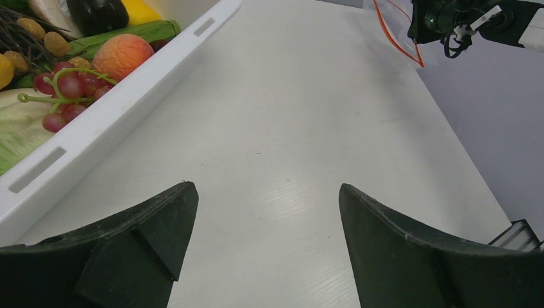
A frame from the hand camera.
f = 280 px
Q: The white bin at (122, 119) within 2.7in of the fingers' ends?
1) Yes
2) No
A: 2) No
